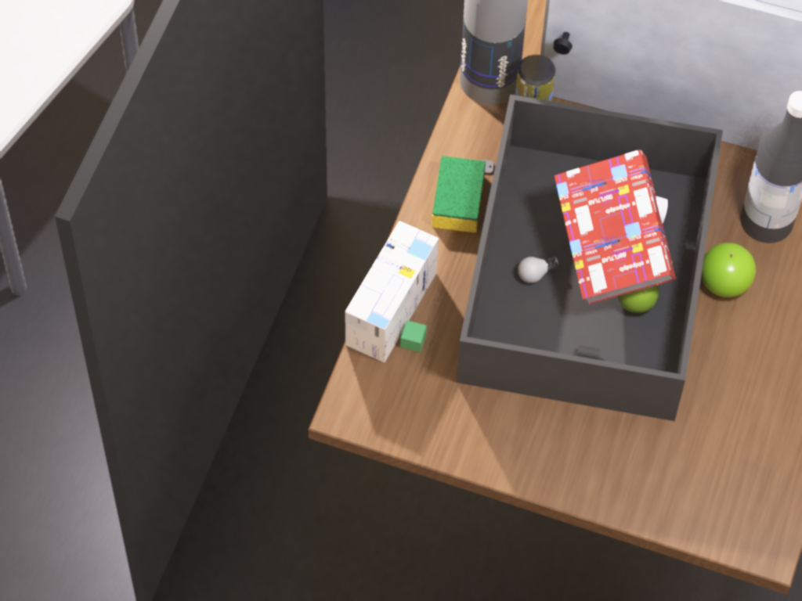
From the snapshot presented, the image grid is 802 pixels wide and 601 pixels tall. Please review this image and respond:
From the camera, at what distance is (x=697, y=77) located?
11.028ft

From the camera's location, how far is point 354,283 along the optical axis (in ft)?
14.271

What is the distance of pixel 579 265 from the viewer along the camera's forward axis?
3255 millimetres

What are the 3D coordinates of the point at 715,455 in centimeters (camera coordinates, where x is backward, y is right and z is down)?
(-322.8, 42.2, 20.9)

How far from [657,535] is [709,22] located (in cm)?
69.5

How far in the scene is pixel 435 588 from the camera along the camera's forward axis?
406.1cm

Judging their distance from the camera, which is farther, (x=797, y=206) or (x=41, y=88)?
(x=41, y=88)

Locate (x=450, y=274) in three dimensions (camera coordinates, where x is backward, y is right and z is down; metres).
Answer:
(-3.360, 0.069, -0.037)

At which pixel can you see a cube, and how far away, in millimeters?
(413, 336), 3277 millimeters

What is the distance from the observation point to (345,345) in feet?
10.832

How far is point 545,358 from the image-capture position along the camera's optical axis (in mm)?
3169

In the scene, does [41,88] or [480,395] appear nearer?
[480,395]

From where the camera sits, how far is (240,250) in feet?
12.730

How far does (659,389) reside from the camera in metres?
3.182

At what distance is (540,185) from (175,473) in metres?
0.872

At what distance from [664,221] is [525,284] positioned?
0.740 ft

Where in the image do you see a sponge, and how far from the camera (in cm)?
[458,194], 337.9 cm

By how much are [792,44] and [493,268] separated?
0.514 metres

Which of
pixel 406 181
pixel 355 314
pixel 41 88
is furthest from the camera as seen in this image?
pixel 406 181
